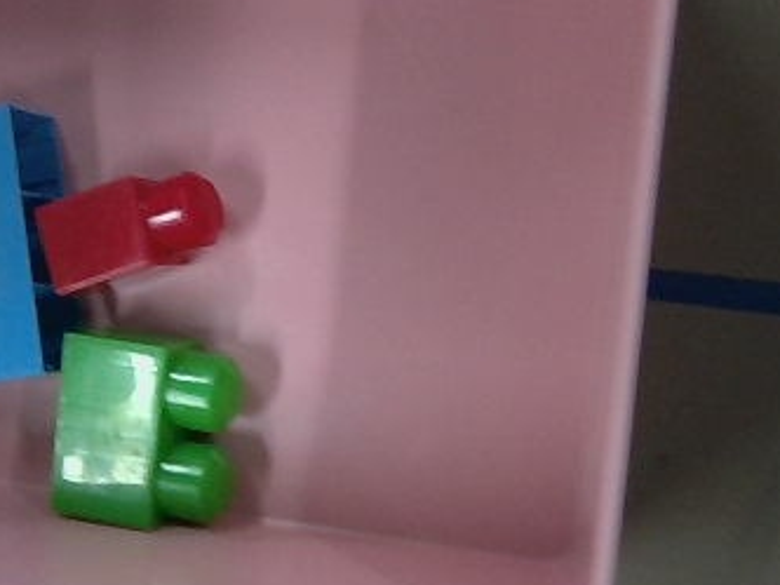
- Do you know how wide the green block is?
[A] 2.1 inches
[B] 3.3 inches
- [A] 2.1 inches
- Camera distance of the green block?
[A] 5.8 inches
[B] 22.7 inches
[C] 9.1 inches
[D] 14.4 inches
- [D] 14.4 inches
